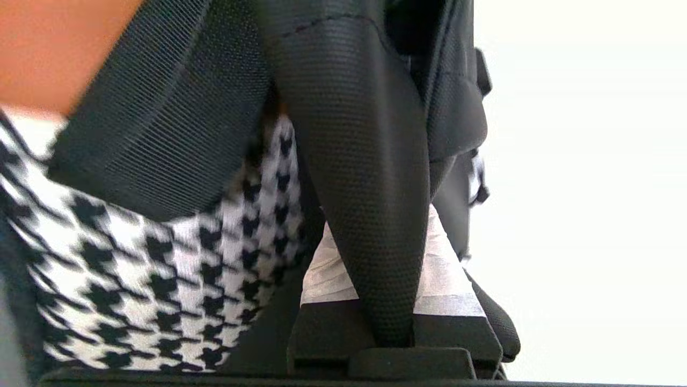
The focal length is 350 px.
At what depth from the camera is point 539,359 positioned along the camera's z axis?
0.398 meters
